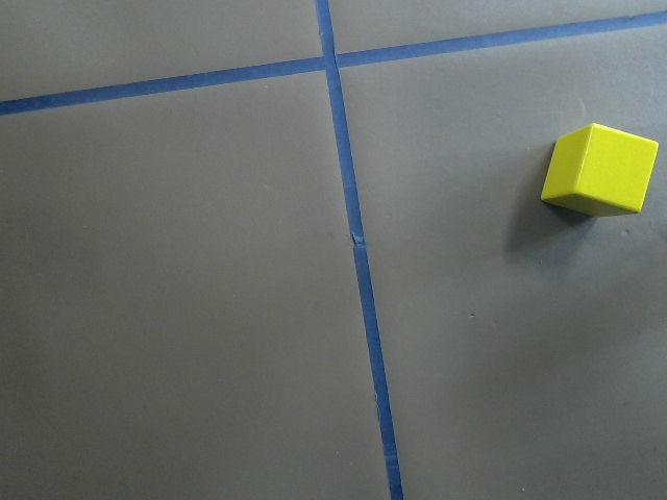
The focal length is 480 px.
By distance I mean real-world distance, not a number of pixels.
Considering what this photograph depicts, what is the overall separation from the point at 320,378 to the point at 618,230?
25.5 cm

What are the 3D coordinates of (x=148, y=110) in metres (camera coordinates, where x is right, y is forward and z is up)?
(-0.134, 0.351, 0.103)

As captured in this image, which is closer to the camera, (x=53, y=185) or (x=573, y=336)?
(x=53, y=185)

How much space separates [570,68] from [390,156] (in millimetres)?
154

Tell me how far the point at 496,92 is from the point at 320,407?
0.27 meters

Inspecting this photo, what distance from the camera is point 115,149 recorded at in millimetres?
351

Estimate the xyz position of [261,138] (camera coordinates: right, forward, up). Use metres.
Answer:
(-0.054, 0.356, 0.084)

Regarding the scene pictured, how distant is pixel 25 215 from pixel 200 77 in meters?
0.16

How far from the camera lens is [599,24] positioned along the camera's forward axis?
36.7 cm

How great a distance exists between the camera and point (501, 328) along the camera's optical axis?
36.9 cm

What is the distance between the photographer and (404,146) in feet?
1.19

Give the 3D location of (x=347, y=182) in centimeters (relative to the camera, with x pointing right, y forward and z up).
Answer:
(1.0, 36.0, 5.2)

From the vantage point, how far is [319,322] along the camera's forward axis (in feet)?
1.19

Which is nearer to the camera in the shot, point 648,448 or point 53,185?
point 53,185

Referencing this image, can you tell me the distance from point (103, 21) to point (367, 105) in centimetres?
19.9

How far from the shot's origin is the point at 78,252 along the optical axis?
352 millimetres

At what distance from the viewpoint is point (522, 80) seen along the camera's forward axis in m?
0.36

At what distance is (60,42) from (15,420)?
0.907ft

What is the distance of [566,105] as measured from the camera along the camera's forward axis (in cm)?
36.7

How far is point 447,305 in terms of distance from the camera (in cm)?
36.7
